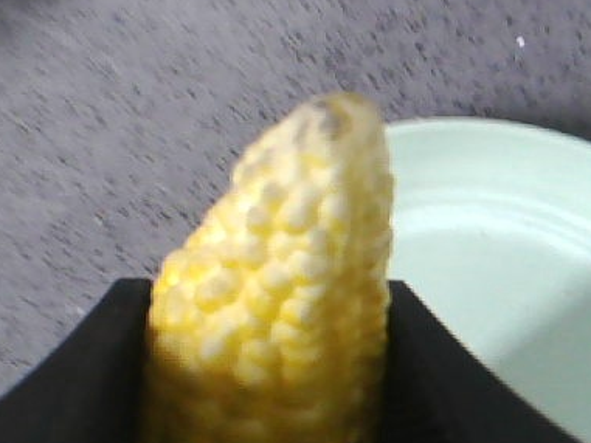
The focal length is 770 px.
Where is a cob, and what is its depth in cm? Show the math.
Position in the image: (269, 322)
Endpoints: (151, 309), (385, 329)
Span in pixels = √((385 - 151)² + (329 - 309)²) = 235 px
Actual span ≈ 3.1 cm
Depth = focal length × actual span / span in pixels = 770 × 3.1 / 235 = 10.2 cm
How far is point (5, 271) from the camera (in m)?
0.313
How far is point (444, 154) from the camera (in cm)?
21.3
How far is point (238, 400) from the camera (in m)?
0.095
